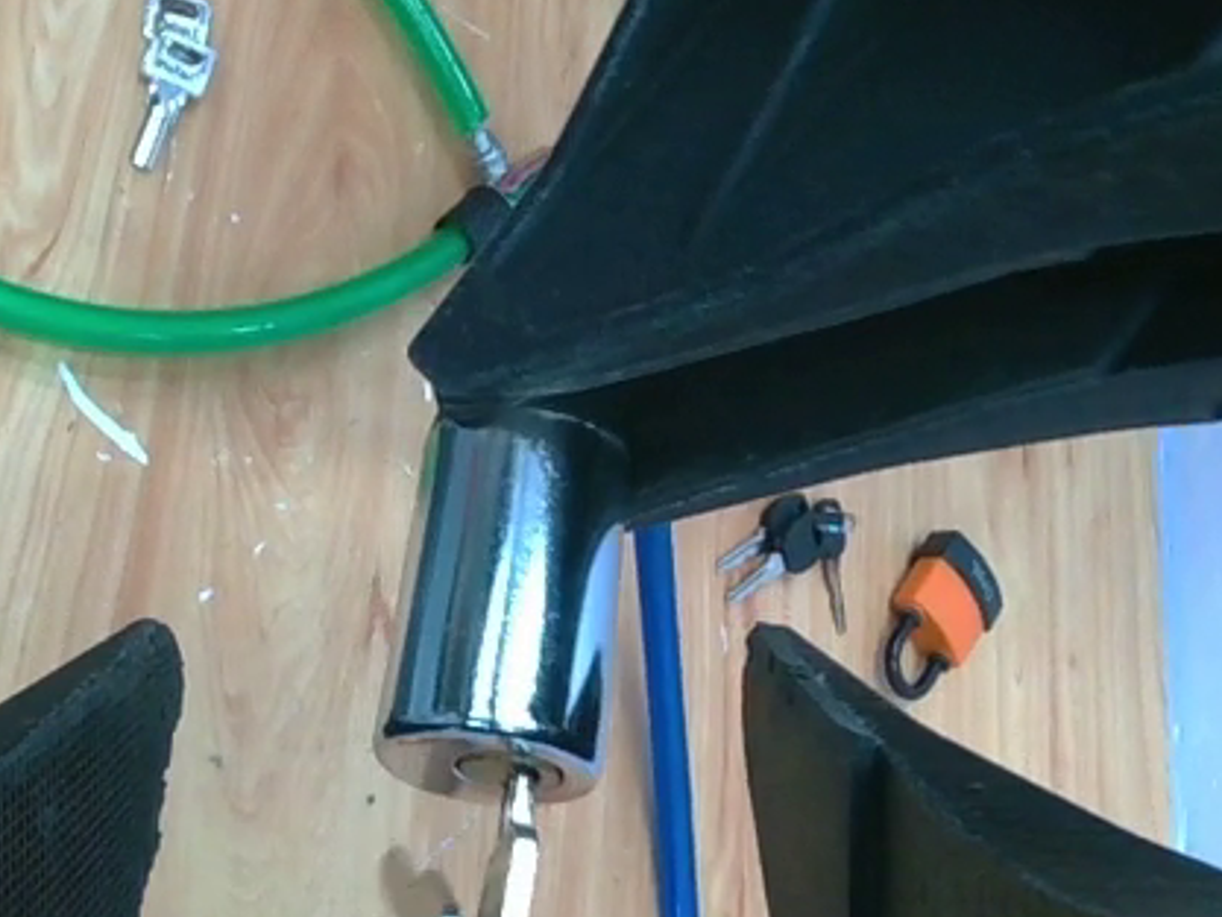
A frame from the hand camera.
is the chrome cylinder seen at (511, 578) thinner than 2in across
yes
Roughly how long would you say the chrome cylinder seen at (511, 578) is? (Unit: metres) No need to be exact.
I make the chrome cylinder seen at (511, 578) about 0.04m.
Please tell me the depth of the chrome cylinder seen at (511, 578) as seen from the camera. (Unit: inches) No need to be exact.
Looks like 5in.
